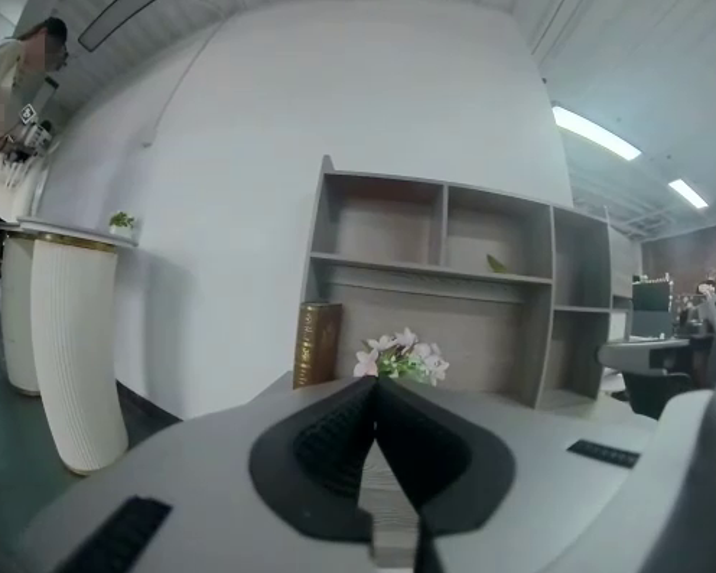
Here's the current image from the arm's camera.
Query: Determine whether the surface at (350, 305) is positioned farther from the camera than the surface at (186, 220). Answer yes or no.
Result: No.
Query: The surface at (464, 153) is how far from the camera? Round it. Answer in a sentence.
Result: The surface at (464, 153) appears at a camera distance of 60 cm.
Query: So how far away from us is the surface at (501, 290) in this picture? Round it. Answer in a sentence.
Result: From the look of it, the surface at (501, 290) is 55 cm from the camera.
